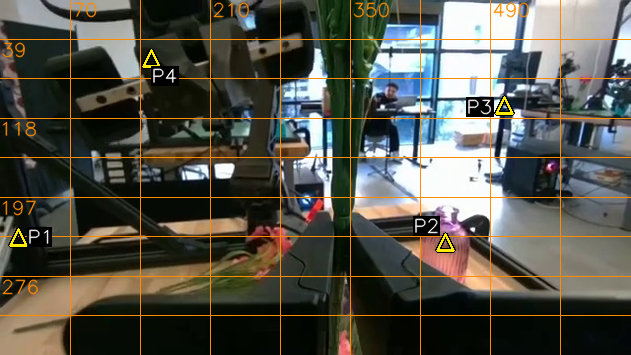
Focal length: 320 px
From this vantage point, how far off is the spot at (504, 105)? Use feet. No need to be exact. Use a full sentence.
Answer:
By my estimate, the spot at (504, 105) is 12 ft from the camera.
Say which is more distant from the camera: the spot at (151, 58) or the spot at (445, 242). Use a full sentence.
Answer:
Seen from the camera, of the spot at (151, 58) and the spot at (445, 242) the further one is the spot at (445, 242).
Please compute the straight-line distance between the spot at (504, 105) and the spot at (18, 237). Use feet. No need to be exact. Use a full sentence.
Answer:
The vector from the spot at (504, 105) to the spot at (18, 237) has a length of 13 ft.
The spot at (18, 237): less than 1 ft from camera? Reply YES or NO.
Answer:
NO
